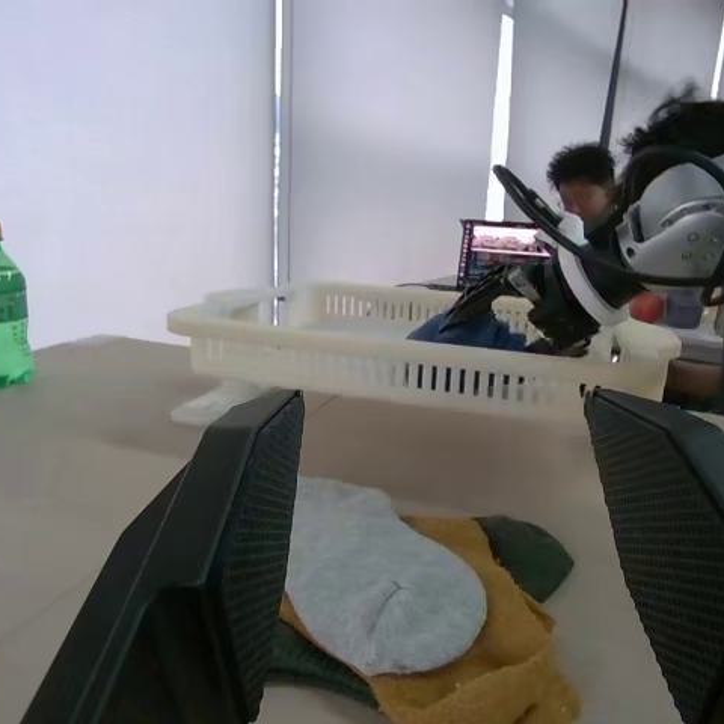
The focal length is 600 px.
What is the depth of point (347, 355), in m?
0.44
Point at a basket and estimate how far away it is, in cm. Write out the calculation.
Position in the image: (408, 353)
Opposite edges: (171, 313), (663, 381)
Apparent size = sqrt((663 - 171)**2 + (381 - 313)**2) = 497 px
Actual size ~ 38.1 cm
Distance from the camera = focal length * actual size / apparent size = 600 * 38.1 / 497 = 46.0 cm
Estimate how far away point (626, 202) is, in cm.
37.2
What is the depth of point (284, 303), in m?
0.70
